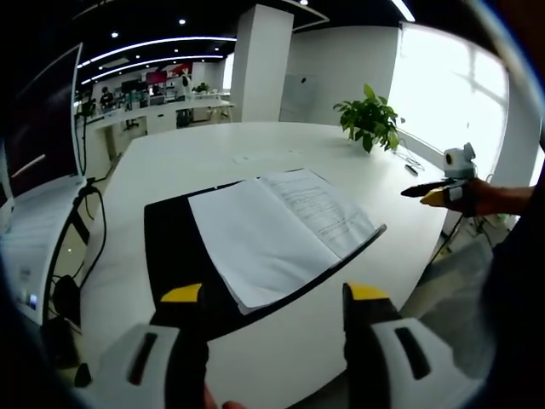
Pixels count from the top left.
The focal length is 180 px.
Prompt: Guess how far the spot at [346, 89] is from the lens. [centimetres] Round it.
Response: Approx. 225 centimetres

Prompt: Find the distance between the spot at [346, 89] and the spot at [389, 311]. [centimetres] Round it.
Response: Approx. 308 centimetres

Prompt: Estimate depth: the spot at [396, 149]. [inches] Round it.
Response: Approx. 49 inches

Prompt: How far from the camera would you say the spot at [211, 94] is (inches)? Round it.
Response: Approx. 175 inches

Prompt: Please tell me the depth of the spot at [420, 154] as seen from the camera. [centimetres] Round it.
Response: Approx. 168 centimetres

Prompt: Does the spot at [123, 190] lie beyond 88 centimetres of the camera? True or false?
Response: False

